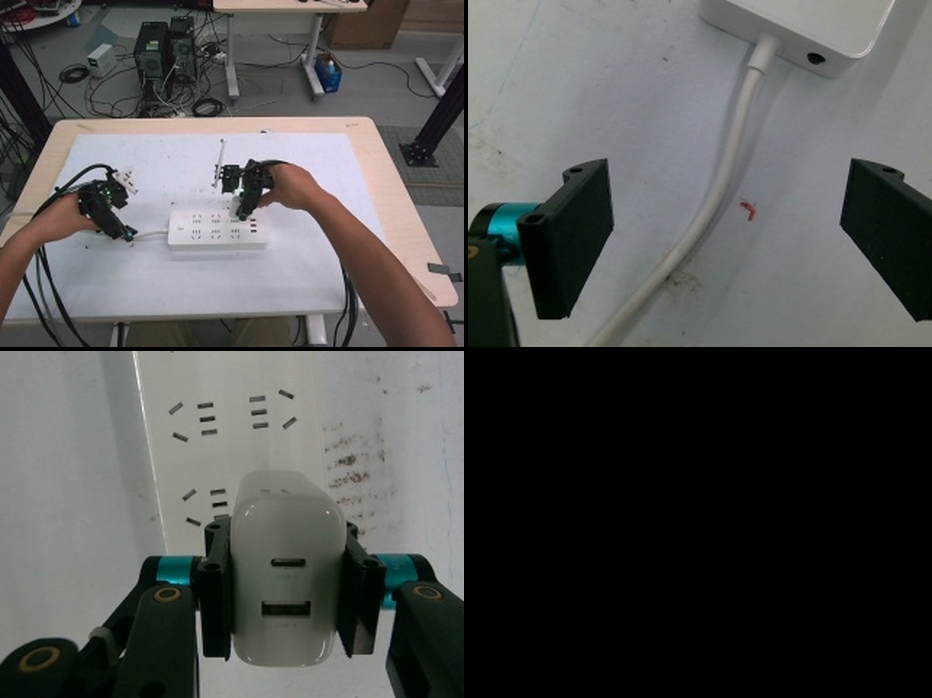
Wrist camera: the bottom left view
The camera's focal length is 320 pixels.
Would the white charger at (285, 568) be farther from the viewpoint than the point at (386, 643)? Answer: no
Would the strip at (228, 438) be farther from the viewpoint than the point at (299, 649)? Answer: yes
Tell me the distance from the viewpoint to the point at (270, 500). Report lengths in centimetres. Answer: 8.0 centimetres
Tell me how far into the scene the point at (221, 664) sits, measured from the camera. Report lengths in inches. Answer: 7.9 inches
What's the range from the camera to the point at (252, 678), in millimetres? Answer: 203 millimetres
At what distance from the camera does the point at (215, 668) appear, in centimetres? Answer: 20.1 centimetres
